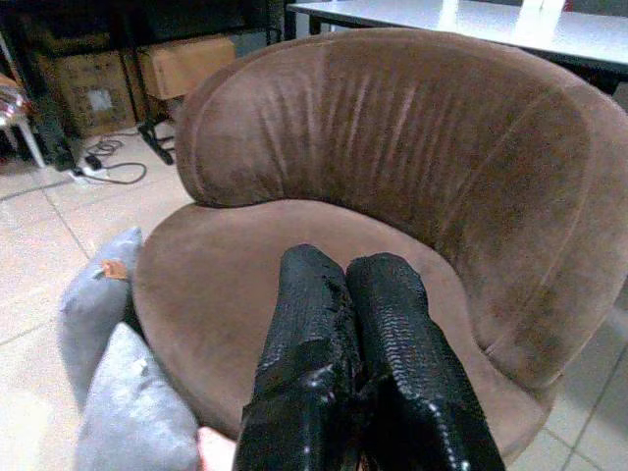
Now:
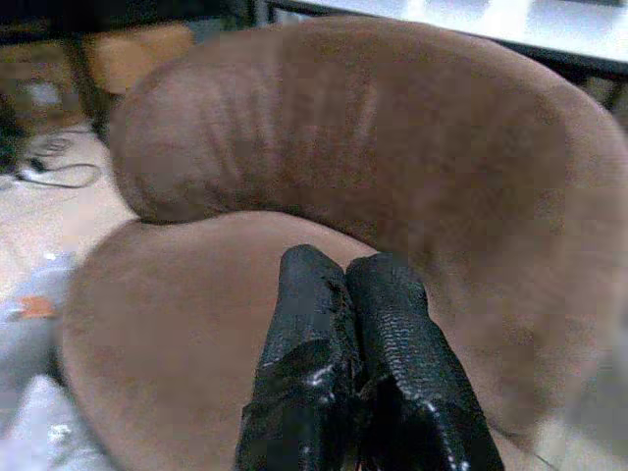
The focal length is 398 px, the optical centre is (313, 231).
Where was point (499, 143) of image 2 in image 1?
[522, 136]
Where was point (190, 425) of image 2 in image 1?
[249, 362]
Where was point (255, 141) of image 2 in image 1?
[302, 136]
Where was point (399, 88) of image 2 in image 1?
[433, 90]
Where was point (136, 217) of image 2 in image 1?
[194, 201]
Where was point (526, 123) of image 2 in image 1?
[547, 118]
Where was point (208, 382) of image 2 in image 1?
[263, 330]
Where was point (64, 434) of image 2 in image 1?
[142, 367]
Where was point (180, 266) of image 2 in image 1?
[235, 240]
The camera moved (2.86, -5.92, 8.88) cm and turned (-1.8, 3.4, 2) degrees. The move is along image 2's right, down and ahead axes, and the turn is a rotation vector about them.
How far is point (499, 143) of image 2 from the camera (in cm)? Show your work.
In image 1: (522, 136)
Lens distortion: small
Without the rotation = (522, 136) rotated by (1.8, -3.4, -2) degrees = (491, 119)
Parallax in y = 119 - 143 = -24 px
Pixels from centre = 119 - 231 = -112 px
Depth = (focal length × move down - pixels from centre × move ahead) / parallax = (398 × (-5.92) - (-112) × 8.88) / (-24) = (-2356.16 - (-994.56)) / (-24) = -1361.6 / (-24) = 56.7 cm
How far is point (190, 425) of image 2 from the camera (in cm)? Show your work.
In image 1: (249, 362)
Lens distortion: small
Without the rotation = (249, 362) rotated by (1.8, -3.4, -2) degrees = (230, 352)
Parallax in y = 352 - 425 = -73 px
Pixels from centre = 352 - 231 = 121 px
Depth = (focal length × move down - pixels from centre × move ahead) / parallax = (398 × (-5.92) - 121 × 8.88) / (-73) = (-2356.16 - 1074.48) / (-73) = -3430.64 / (-73) = 47.0 cm
